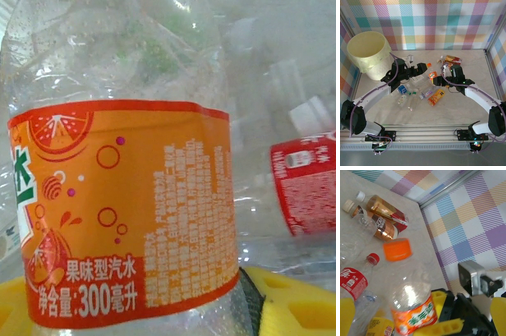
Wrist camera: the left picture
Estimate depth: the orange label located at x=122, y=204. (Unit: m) About 0.059 m.
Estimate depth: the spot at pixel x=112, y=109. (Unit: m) Roughly 0.059 m from the viewpoint.
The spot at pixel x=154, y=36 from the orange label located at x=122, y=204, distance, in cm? Best guess: 3.9 cm.
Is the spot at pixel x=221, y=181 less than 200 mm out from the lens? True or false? True.
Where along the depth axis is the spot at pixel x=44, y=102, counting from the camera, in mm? About 62 mm.
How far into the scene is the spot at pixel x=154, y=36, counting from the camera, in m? About 0.073 m.
